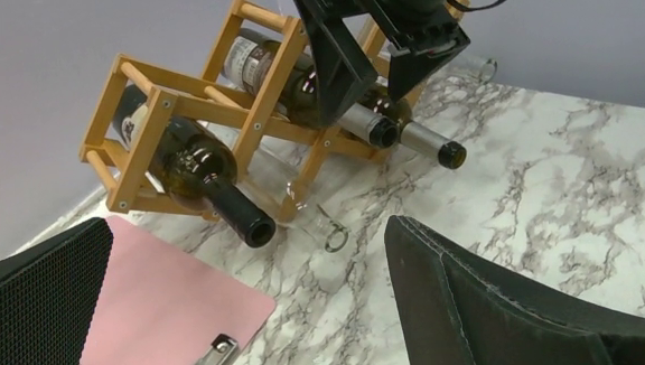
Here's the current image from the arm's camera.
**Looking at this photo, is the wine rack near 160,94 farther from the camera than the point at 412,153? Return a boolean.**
False

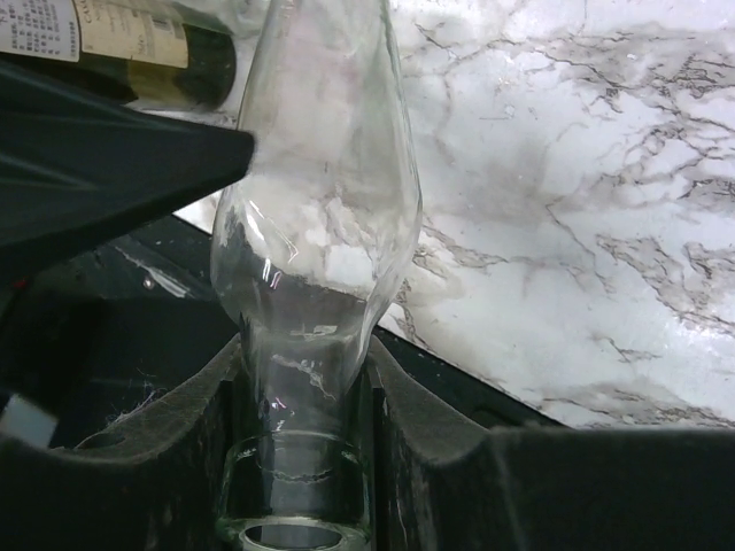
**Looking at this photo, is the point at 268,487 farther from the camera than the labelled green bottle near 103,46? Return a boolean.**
False

